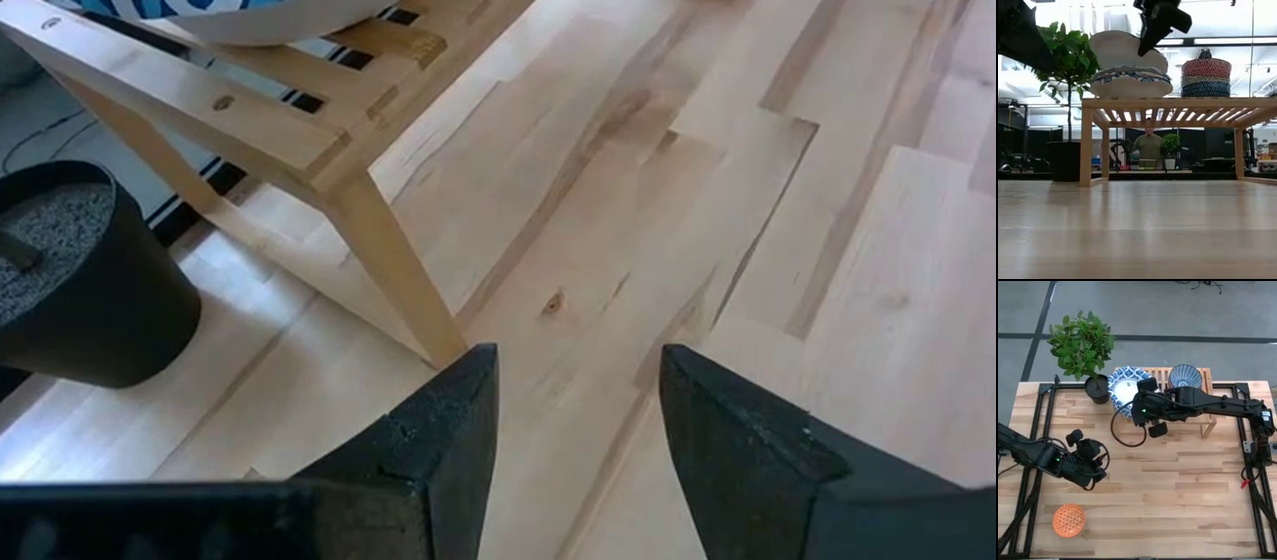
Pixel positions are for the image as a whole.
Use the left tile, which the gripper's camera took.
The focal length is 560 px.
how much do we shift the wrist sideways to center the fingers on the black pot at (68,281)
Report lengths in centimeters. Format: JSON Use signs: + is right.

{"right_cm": -23.5}

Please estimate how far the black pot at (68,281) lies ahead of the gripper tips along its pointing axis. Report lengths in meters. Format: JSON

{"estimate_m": 0.153}

